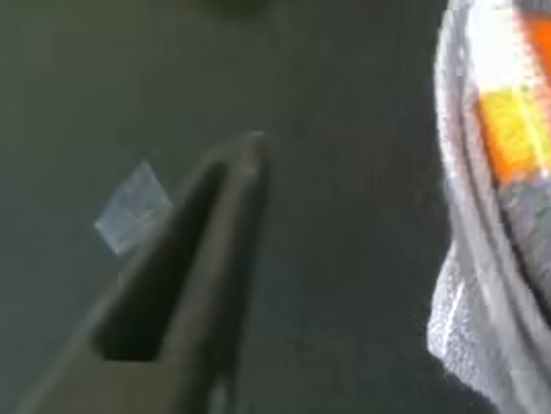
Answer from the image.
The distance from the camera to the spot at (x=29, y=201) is 0.243 m.
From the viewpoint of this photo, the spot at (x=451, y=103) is 0.117 m away.
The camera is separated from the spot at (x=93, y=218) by 0.228 m.
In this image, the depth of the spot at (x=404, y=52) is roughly 0.170 m.
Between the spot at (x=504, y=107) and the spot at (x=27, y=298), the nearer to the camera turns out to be the spot at (x=504, y=107).
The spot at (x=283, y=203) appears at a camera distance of 0.189 m.
